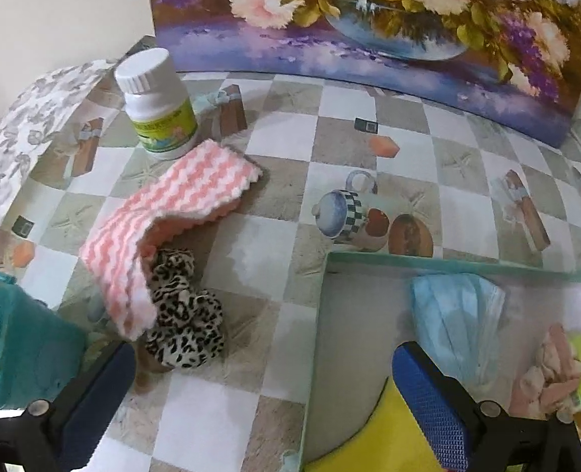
### If you measured from the camera, would the pink-and-white zigzag cloth at (165, 219) or the blue face mask at (457, 315) be closer?
Looks like the blue face mask.

### Is the checkered desk at (206, 425) nearer the camera than the teal plush pouch at (9, 345) is?
no

### Is the shallow green-rimmed tray at (321, 350) or is the white-capped bottle at (158, 108) the farther one from the camera?
The white-capped bottle, by depth.

### Give the depth of the point at (167, 324) relative to the camera.
The camera is 168 mm from the point at (167, 324).

### Which has more distance from the camera: the point at (146, 142) or the point at (221, 452)?
The point at (146, 142) is further.

### farther from camera: the point at (454, 25) or the leopard-print scrunchie at (183, 315)?
The point at (454, 25) is farther.

### How far is the point at (343, 1) from where the picture was taken?
The camera is 273 mm from the point at (343, 1).

